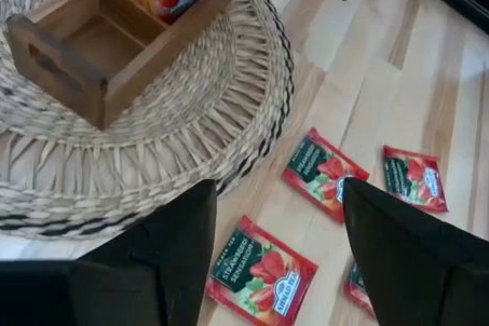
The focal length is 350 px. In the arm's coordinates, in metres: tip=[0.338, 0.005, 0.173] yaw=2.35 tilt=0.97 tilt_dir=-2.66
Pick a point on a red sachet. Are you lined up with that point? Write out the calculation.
Red sachet: pixel (259, 268)
Spot straight below the gripper: (168, 281)
Gap right in the picture ~ 0.068 m
Gap up in the picture ~ 0.013 m
Picture right, in the arm's axes = (cos(yaw), sin(yaw)) = (cos(2.35), sin(2.35)) = (-0.703, 0.711)
Picture up, in the arm's axes = (-sin(yaw), cos(yaw)) = (-0.711, -0.703)
Move = gap right * picture right + gap up * picture up = 0.068 * (-0.703, 0.711) + 0.013 * (-0.711, -0.703) = (-0.057, 0.039) m
Target = tip + move = (0.338, 0.005) + (-0.057, 0.039) = (0.281, 0.044) m
Distance to move = sqrt((-0.057)**2 + 0.039**2) = 0.069 m
Lined up (within 0.02 m)? 0.069 >= 0.02, so no
